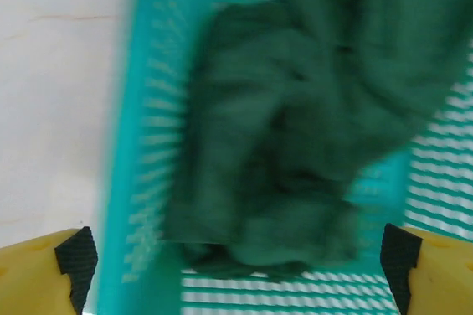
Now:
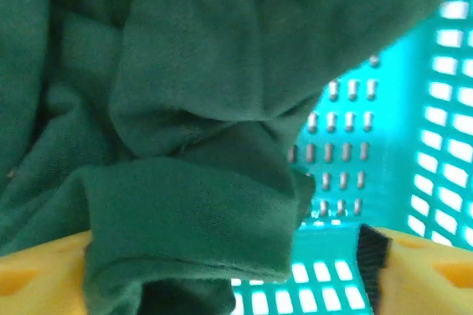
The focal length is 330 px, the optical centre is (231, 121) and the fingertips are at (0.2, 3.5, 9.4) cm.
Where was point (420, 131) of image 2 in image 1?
[406, 198]
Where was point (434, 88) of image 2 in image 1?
[412, 176]
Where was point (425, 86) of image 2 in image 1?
[408, 175]
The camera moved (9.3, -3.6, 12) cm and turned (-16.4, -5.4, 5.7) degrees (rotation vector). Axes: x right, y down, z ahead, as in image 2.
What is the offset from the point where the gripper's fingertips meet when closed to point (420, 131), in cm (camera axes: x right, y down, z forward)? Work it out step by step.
Match in image 1: (406, 198)
Lens distortion: small
Without the rotation = (406, 198) rotated by (16.4, 5.4, -5.7) degrees = (447, 84)
Parallax in y = 84 - 131 = -47 px
Pixels from centre = 84 - 121 = -37 px
Depth = (focal length * move down - pixels from centre * move ahead) / parallax = (330 * (-3.6) - (-37) * 12) / (-47) = (-1188 - (-444)) / (-47) = -744 / (-47) = 15.8 cm
Right of the camera = (x - centre x) * depth / focal length = (420 - 231) * 15.8 / 330 = 9.0 cm
Down from the camera = (y - centre y) * depth / focal length = (131 - 121) * 15.8 / 330 = 0.5 cm
Offset = (right, down, depth) - fingertips = (9.0, 0.5, 15.8) - (0.2, 3.5, 9.4) = (8.8, -3.0, 6.4) cm
Would the fingertips close on that exact spot? no
